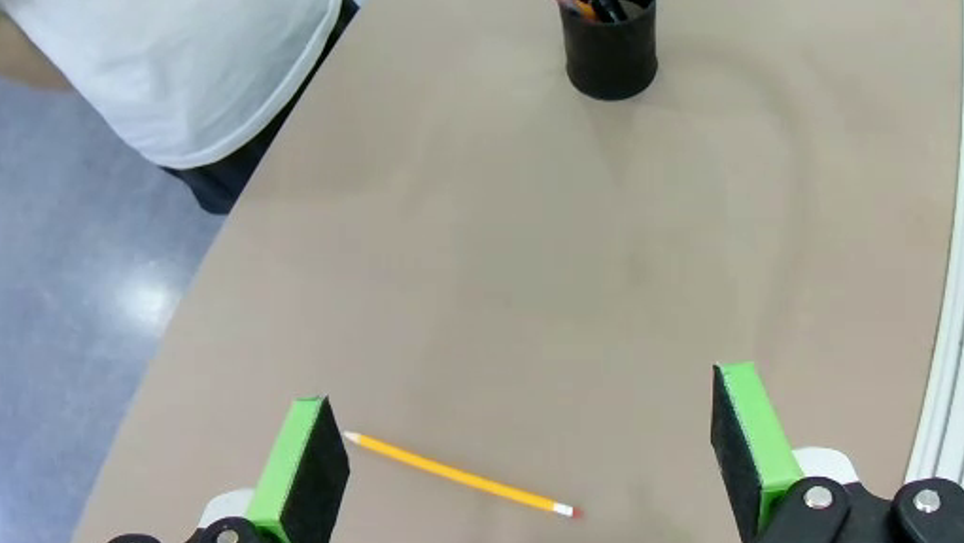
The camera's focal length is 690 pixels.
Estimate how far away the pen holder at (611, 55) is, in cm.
55.5
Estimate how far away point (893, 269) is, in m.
0.482
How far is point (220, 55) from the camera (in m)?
0.718
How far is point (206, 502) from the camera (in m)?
0.478
